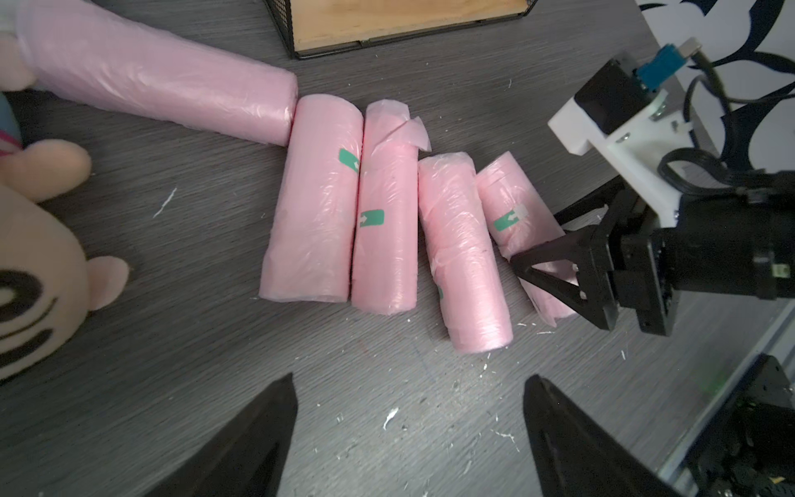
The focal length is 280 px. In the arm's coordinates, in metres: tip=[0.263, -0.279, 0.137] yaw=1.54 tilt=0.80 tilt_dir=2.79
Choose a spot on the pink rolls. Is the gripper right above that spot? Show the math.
Pink rolls: pixel (382, 215)
Going straight down, the gripper lands at: (354, 358)
Offset right in the picture ≈ 0.008 m
Offset up in the picture ≈ 0.090 m
Picture right, in the arm's axes = (cos(yaw), sin(yaw)) = (cos(1.54), sin(1.54)) = (0.031, 1.000)
Picture up, in the arm's axes = (-sin(yaw), cos(yaw)) = (-1.000, 0.031)
Move = offset right × picture right + offset up × picture up = 0.008 × (0.031, 1.000) + 0.090 × (-1.000, 0.031) = (-0.090, 0.011) m
Target = tip + move = (0.263, -0.279) + (-0.090, 0.011) = (0.173, -0.268) m
Length of the move = √((-0.090)² + 0.011²) = 0.091 m
Lined up (within 0.02 m)? 0.091 ≥ 0.02, so no
